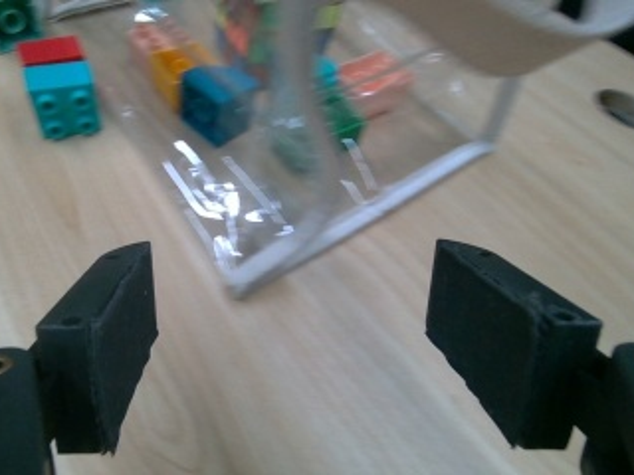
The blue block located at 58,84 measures 3.0 centimeters across.
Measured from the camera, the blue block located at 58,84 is 21.0 centimeters away.
